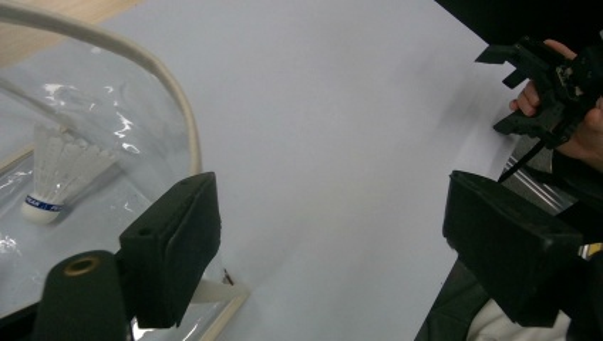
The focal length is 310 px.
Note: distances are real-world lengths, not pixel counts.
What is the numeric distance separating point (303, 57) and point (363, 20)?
5.18 inches

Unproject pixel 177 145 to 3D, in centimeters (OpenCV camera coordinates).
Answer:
(-13.3, -2.7, 32.8)

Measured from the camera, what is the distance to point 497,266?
0.246ft

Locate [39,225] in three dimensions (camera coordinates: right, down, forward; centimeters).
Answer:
(-23.1, 4.8, 26.9)

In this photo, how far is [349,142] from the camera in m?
0.388

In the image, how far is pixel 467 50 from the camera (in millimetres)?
510

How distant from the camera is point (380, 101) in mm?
425

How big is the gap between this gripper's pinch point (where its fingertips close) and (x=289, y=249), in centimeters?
22.4

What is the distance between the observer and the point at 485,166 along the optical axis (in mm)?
433

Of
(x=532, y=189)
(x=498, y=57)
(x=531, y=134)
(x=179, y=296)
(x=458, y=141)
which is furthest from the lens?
(x=532, y=189)

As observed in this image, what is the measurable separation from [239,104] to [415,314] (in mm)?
310

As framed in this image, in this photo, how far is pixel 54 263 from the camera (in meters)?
0.264

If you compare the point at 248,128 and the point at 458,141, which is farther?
the point at 458,141

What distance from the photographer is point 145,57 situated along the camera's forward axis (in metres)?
0.125

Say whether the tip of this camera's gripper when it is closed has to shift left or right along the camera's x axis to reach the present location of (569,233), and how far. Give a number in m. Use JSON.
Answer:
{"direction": "right", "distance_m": 0.045}

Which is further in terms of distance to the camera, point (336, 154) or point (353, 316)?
point (336, 154)

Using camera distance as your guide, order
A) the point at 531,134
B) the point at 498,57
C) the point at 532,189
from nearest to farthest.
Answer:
the point at 531,134, the point at 498,57, the point at 532,189

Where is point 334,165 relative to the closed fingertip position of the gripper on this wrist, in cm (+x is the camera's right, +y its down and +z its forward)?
(3.0, -1.4, 25.8)

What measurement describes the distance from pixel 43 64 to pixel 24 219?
16.3 centimetres

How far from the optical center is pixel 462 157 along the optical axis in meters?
0.429

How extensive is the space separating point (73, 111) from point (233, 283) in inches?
9.36

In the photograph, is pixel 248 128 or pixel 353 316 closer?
pixel 353 316

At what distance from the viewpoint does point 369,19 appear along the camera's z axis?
1.557ft

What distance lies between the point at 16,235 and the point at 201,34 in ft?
0.926

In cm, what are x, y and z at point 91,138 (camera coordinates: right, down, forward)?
(-21.1, -3.2, 30.8)

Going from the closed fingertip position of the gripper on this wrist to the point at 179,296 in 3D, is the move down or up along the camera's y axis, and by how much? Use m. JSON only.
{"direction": "down", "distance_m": 0.021}

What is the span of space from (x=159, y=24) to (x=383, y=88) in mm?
300
